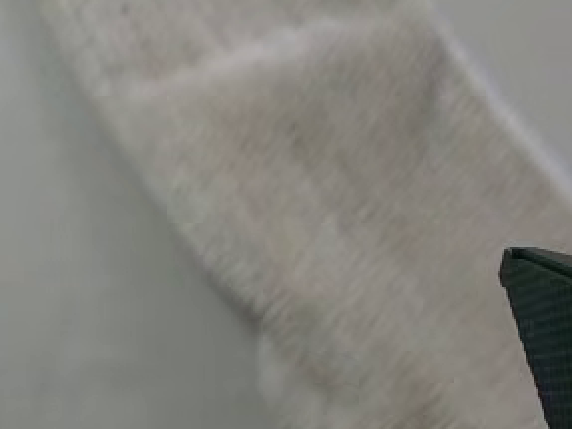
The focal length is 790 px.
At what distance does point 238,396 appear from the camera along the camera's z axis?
16.4cm

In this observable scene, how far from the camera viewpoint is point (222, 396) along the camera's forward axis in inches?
6.48

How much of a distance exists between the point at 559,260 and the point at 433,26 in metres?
0.132

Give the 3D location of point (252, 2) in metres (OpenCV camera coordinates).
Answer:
(-0.009, -0.058, 0.216)

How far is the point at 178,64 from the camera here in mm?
201

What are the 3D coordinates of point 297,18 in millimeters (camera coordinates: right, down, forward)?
(3, -53, 214)

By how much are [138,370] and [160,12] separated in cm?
9.9

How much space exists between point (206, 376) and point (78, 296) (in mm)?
34

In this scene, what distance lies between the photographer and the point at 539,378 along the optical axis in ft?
0.337

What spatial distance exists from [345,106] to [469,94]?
3.4cm

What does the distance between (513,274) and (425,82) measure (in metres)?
0.109

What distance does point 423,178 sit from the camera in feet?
0.632

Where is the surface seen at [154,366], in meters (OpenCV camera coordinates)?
(-0.028, 0.032, 0.167)

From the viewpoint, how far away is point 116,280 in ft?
0.577

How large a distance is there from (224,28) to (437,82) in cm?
5.7

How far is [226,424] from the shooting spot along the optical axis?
0.529ft

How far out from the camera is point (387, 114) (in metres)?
0.200

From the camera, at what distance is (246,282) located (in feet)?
0.564
